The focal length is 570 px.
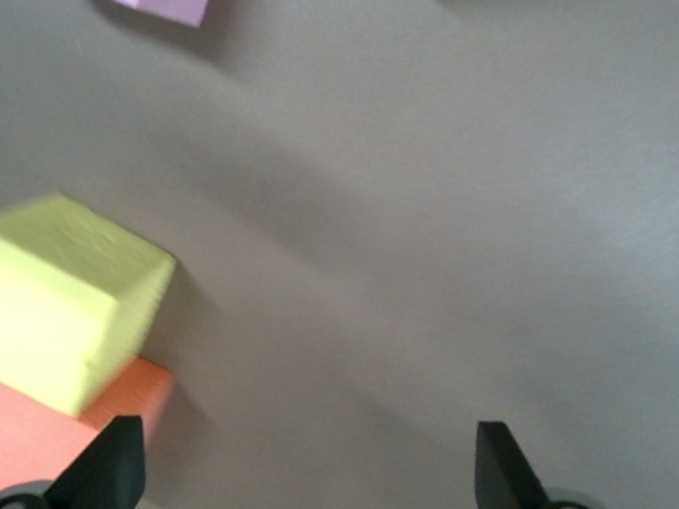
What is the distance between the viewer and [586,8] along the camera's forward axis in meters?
0.22

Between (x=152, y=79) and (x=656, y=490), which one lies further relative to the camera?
(x=656, y=490)

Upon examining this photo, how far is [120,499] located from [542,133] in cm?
20.4

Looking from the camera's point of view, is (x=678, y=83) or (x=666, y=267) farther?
(x=666, y=267)

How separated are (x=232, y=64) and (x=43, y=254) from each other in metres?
0.11

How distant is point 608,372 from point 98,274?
9.06 inches

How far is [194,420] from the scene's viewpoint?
29.5cm

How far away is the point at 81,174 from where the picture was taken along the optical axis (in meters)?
0.26

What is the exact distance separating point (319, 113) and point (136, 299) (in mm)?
111

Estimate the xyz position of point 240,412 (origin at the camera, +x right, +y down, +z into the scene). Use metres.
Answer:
(-0.050, 0.080, 0.291)

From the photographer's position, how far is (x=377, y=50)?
0.772 ft

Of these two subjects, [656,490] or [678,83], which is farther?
[656,490]

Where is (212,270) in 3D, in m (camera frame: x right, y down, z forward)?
(-0.060, 0.008, 0.271)

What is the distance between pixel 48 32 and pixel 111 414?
0.17 meters

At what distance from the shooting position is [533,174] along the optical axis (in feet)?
0.80

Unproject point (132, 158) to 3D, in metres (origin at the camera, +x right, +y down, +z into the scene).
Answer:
(-0.095, -0.044, 0.259)

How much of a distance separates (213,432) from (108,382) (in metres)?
0.06

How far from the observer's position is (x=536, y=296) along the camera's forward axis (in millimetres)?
258

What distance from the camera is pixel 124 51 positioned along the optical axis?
0.807ft

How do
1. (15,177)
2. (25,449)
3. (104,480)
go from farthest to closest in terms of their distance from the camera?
1. (15,177)
2. (25,449)
3. (104,480)

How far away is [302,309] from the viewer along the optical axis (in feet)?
0.89

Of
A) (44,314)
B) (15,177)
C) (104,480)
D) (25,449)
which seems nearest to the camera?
(104,480)

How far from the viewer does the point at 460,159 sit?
244 millimetres
